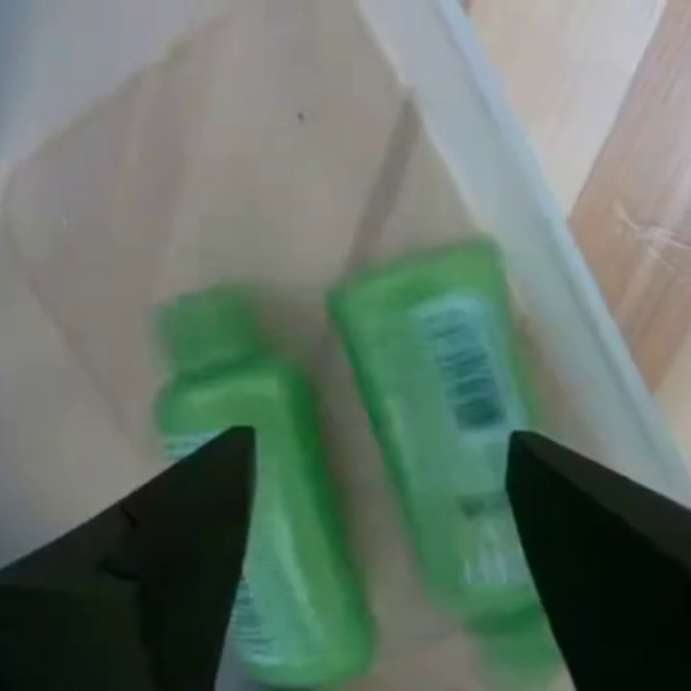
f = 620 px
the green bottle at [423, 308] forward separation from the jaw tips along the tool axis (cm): 3.1
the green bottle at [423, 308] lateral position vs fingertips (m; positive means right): 0.011
